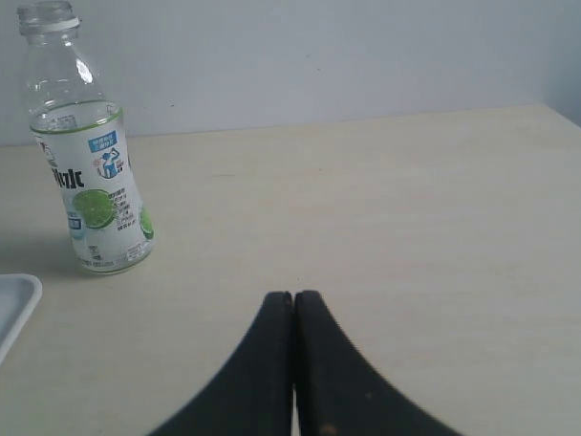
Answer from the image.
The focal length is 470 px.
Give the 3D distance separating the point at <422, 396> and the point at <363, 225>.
~20.0 cm
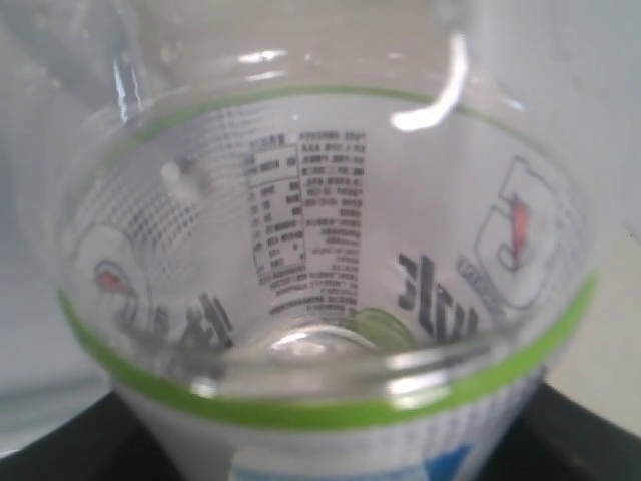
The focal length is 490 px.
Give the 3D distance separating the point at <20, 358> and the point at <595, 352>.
~29.2 cm
